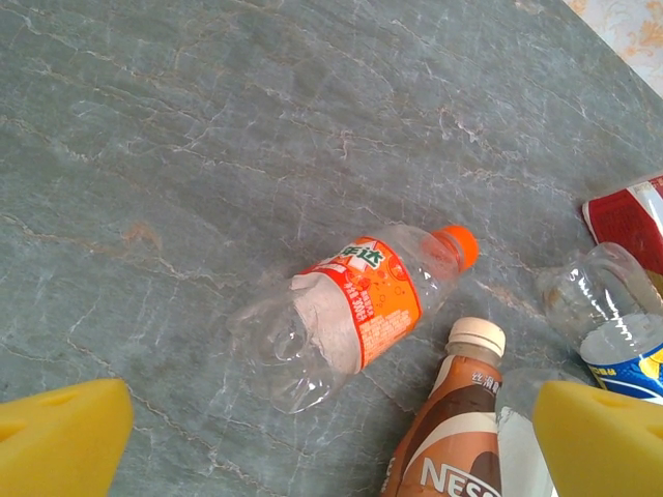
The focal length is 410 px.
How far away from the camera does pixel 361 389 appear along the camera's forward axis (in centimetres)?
23.8

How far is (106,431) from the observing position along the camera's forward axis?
3.34 inches

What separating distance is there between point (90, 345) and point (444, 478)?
18.1 centimetres

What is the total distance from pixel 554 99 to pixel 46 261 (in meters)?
0.402

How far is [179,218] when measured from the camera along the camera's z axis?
22.8 cm

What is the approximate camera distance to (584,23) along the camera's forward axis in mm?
402

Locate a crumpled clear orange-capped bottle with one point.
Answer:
(357,311)

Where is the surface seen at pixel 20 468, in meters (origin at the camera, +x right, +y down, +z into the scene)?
(-0.047, 0.034, 0.062)

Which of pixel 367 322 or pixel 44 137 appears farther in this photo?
pixel 44 137

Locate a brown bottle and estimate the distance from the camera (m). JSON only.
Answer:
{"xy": [456, 436], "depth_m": 0.201}

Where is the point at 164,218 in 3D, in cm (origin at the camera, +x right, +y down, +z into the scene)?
(-9.0, -1.7, 22.5)

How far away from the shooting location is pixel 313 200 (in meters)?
0.258

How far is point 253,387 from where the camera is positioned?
21.9 cm

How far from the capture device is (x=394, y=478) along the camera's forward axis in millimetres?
202

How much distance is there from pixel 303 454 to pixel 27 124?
0.229 meters

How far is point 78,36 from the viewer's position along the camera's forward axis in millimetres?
234

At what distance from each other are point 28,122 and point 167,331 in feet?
0.438

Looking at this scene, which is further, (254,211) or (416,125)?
(416,125)

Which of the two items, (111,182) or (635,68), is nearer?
(111,182)
